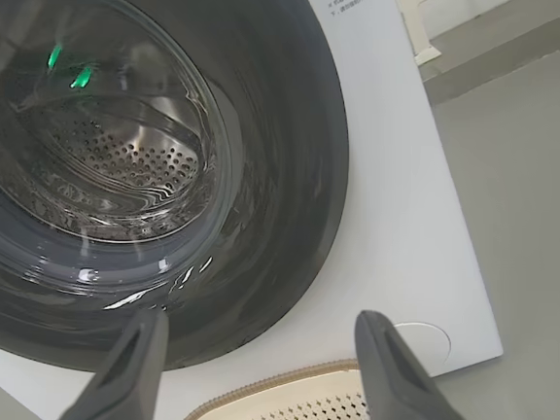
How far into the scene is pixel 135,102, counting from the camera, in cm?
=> 45.1
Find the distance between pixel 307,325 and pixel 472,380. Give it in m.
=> 0.240
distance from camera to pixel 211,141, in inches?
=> 17.9
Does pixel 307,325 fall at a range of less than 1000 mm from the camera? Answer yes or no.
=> yes
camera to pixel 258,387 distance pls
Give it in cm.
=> 55.6
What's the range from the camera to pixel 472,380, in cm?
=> 60.3
